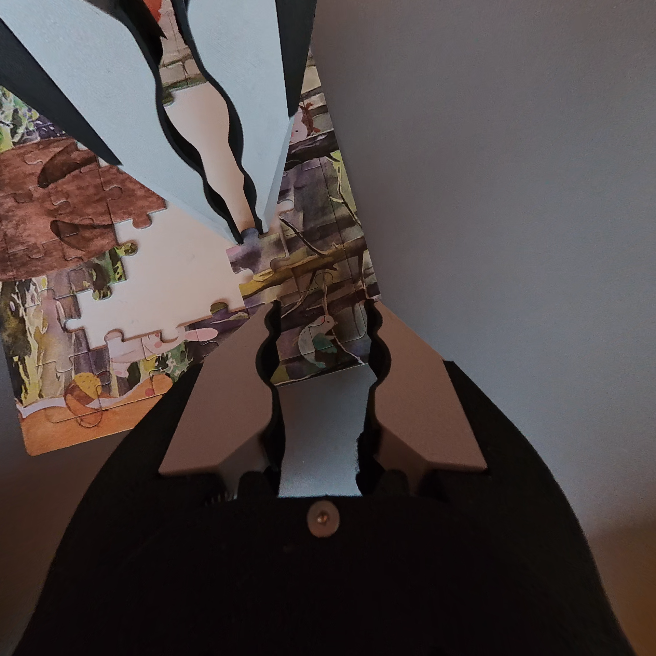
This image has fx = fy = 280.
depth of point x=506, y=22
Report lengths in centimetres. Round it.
16 cm
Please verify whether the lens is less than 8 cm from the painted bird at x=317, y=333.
no
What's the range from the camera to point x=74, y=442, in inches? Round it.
6 in
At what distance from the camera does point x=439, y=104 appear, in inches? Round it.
6 in
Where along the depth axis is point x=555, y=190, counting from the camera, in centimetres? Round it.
16 cm
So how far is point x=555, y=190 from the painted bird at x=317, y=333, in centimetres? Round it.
16 cm
